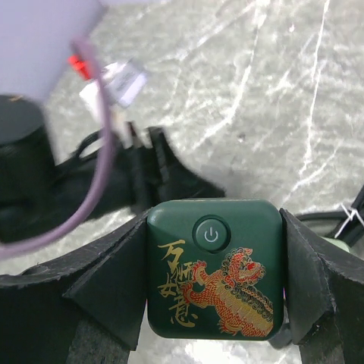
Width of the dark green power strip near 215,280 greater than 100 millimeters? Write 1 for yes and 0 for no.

0

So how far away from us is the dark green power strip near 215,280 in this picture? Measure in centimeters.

Roughly 11.6 centimeters

